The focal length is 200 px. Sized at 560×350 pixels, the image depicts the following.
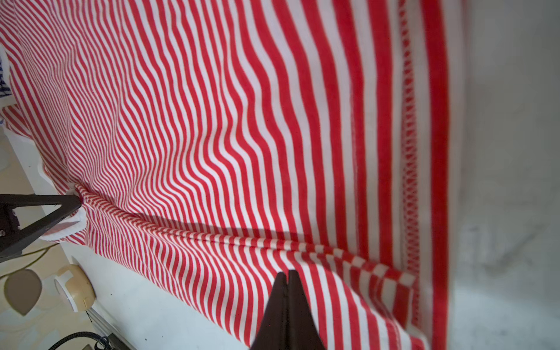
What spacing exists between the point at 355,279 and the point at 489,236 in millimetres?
53

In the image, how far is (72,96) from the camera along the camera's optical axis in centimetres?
19.8

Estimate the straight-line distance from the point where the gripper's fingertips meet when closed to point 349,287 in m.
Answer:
0.032

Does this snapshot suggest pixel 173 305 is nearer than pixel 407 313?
No

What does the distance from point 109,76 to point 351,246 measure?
21.1 cm

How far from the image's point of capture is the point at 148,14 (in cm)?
11.5

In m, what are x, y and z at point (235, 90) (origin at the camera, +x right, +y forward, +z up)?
(-0.025, 0.099, 0.038)

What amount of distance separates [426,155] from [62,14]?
10.92 inches

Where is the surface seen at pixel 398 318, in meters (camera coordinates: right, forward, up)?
(0.051, 0.088, -0.063)

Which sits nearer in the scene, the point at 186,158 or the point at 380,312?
the point at 380,312

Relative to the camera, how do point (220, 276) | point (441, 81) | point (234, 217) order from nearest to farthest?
1. point (441, 81)
2. point (234, 217)
3. point (220, 276)

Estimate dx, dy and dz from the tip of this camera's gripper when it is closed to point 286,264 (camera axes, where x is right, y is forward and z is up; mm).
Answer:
(1, 17, 0)

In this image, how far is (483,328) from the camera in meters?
0.076

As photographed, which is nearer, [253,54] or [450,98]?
[450,98]

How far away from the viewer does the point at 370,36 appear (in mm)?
65

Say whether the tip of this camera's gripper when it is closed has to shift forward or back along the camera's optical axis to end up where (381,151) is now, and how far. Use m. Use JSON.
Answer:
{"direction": "back", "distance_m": 0.019}

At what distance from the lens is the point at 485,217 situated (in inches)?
2.55

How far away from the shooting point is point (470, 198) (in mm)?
65

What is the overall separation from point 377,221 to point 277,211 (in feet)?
0.168

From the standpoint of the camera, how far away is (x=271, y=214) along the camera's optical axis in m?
0.113

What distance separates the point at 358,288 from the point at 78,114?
29.7cm

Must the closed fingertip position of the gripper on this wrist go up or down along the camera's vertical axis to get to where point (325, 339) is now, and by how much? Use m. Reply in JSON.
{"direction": "down", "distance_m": 0.042}

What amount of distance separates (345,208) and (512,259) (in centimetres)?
5.6

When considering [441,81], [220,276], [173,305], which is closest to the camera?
[441,81]

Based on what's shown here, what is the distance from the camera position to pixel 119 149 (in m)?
0.181

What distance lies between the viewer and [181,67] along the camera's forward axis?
0.377ft

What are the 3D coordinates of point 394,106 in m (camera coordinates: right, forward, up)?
(0.038, 0.068, 0.021)
